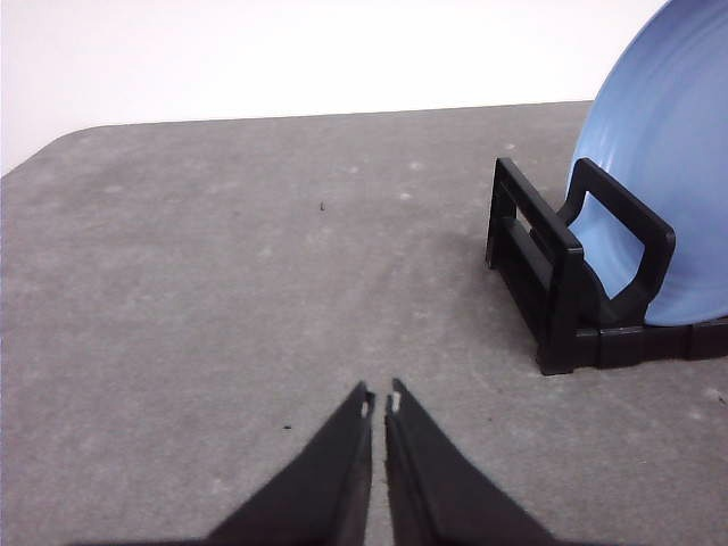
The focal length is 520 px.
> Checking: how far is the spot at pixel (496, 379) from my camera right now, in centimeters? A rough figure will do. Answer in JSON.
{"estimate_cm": 28}
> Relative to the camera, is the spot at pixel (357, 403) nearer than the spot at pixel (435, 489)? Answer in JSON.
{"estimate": false}
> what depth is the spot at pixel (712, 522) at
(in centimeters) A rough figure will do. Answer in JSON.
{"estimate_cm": 21}
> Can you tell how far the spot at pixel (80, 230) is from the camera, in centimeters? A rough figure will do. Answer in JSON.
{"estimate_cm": 44}
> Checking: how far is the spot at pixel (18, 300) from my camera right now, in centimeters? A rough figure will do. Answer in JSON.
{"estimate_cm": 36}
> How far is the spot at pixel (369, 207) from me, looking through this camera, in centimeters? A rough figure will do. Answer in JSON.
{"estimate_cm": 46}
